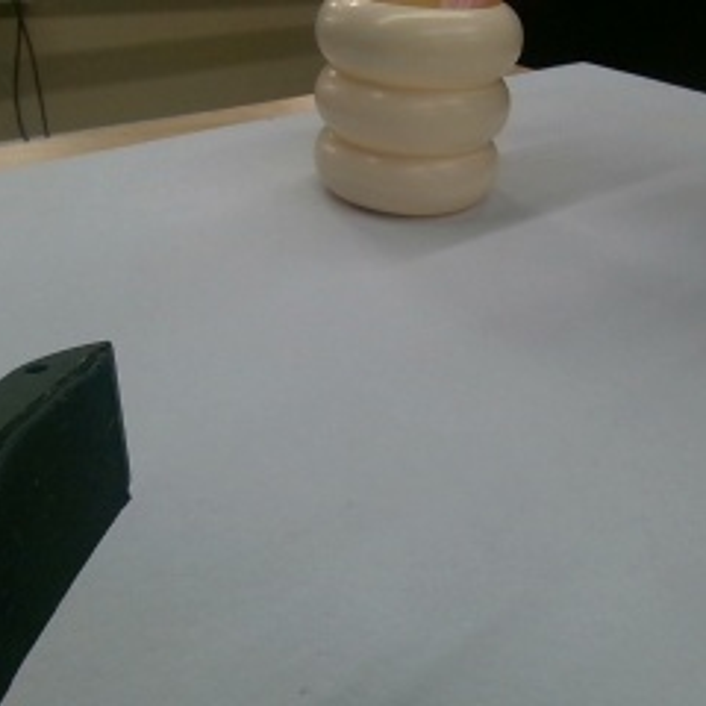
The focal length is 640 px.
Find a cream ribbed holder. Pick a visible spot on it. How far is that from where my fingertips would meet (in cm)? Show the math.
Where the fingertips would meet: at (428, 365), depth ≈ 11.2 cm
Cream ribbed holder: at (410, 92), depth ≈ 30.1 cm
Ahead = object depth - fingertip depth = 30.1 - 11.2 = 18.9 cm
Right of the fingertips ≈ 0.9 cm
Down from the fingertips ≈ -12.5 cm
Total distance = √(ahead² + right² + down²) = √(18.9² + 0.9² + (-12.5)²) = 22.7 cm
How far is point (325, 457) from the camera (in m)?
0.197
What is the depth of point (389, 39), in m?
0.287
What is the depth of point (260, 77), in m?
1.598
